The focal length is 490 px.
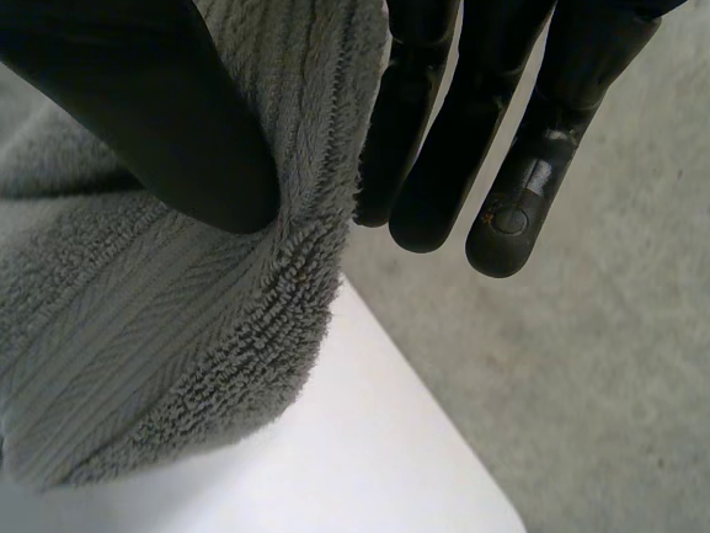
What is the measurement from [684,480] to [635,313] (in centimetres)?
23.2

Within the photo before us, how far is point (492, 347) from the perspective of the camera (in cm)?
70.9

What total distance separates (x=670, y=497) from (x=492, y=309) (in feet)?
1.11

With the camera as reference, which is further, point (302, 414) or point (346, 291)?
point (346, 291)

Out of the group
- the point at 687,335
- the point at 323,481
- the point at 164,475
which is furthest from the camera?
the point at 687,335

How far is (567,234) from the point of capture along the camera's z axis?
654mm

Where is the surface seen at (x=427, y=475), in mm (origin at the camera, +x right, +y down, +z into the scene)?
(87, 251, 582)

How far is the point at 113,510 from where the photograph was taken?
0.921ft

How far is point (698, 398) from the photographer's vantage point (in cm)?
62.4

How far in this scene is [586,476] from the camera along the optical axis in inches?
26.98

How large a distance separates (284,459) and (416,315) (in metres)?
0.38

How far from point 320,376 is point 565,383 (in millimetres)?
364

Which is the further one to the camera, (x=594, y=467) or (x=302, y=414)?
(x=594, y=467)

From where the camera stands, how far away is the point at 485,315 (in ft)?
2.32

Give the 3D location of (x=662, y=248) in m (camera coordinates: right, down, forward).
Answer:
(0.392, -0.024, 0.617)

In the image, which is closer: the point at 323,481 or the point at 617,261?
the point at 323,481

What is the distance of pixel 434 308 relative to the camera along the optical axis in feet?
2.40

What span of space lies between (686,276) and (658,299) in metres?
0.04

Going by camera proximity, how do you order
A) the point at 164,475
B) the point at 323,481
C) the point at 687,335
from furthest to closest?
the point at 687,335 → the point at 323,481 → the point at 164,475

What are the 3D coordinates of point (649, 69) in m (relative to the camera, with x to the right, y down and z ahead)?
(0.365, -0.245, 0.598)

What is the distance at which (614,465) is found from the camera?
0.67m

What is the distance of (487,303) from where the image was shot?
2.309 ft

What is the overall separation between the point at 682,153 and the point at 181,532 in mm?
667
